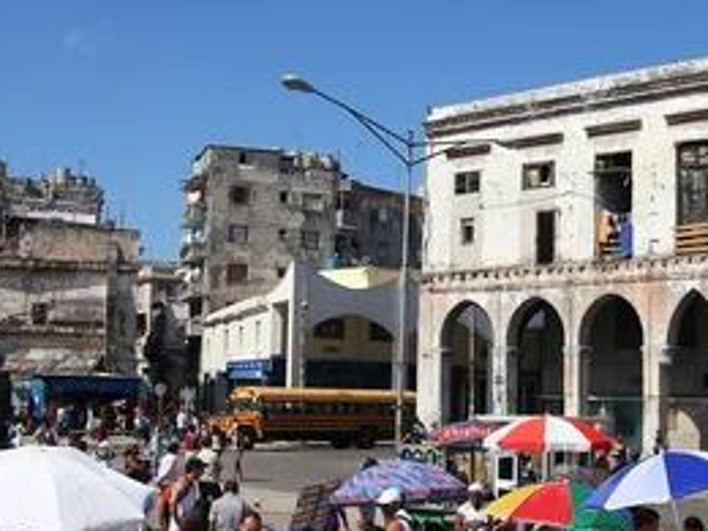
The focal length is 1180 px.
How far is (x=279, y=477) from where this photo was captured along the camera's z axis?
1304 inches

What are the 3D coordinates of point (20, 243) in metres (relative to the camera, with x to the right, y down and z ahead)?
(-17.84, -1.17, 67.42)

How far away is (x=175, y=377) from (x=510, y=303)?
1518 inches

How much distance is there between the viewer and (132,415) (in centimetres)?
5267

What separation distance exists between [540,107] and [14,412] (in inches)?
942

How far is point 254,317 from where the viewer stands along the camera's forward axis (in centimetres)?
6031

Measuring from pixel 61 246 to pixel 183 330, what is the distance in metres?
10.7

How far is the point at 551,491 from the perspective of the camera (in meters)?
11.8

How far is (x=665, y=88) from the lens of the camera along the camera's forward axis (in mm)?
36911

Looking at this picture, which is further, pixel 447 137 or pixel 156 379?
pixel 156 379

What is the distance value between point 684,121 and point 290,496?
57.9ft

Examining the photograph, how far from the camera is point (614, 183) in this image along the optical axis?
3932cm

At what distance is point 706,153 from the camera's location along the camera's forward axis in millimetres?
36131

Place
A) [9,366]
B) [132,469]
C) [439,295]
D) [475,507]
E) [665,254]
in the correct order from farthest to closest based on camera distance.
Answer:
[9,366] > [439,295] > [665,254] > [132,469] > [475,507]

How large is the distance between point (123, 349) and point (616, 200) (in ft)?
120

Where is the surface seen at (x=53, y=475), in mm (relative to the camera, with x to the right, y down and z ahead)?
(-2148, 1519, 8952)

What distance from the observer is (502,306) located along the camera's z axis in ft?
135

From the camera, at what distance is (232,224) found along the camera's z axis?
71330mm

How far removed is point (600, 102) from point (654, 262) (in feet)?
19.5

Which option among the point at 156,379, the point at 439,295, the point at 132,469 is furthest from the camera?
the point at 156,379

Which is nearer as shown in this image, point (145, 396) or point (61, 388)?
point (61, 388)

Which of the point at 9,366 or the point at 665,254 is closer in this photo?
the point at 665,254

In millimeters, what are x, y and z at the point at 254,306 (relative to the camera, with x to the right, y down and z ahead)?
(-4863, 2049, 60603)
